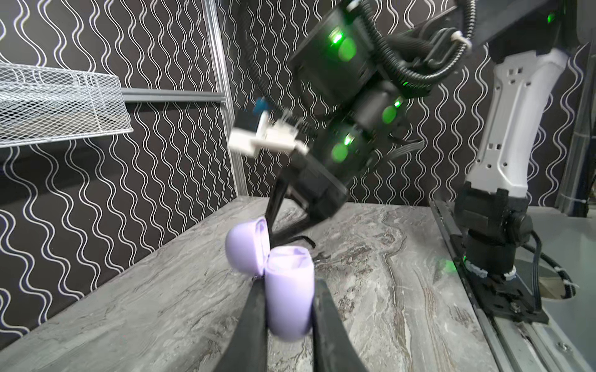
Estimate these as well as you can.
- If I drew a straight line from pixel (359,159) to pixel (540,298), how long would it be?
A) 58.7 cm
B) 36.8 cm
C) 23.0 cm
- B
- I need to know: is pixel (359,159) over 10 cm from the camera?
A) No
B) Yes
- B
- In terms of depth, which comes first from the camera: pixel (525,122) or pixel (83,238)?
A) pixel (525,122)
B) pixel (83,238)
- A
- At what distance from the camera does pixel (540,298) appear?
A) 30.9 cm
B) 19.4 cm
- A
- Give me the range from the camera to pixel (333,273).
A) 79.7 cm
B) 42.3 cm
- B
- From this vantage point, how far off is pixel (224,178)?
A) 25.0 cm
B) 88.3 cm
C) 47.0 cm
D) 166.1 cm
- B
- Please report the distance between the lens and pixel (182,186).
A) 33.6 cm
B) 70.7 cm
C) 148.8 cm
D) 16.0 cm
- B
